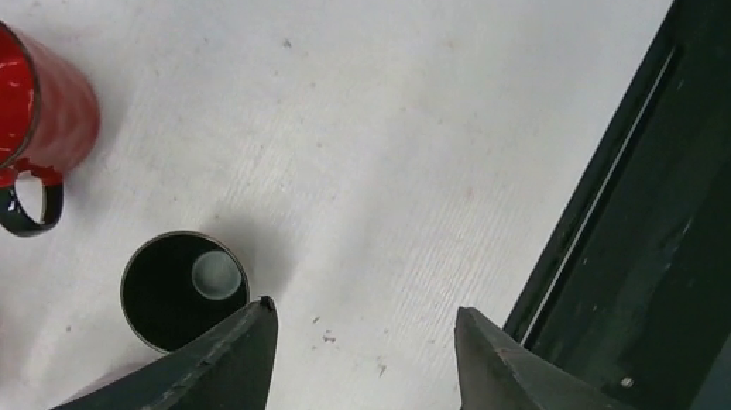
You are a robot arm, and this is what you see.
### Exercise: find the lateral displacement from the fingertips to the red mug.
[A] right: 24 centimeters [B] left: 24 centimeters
[B]

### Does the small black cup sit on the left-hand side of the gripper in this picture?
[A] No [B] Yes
[B]

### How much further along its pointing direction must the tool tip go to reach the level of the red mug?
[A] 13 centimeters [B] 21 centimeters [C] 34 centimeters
[B]

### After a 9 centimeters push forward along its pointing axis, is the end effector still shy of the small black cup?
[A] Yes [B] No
[A]

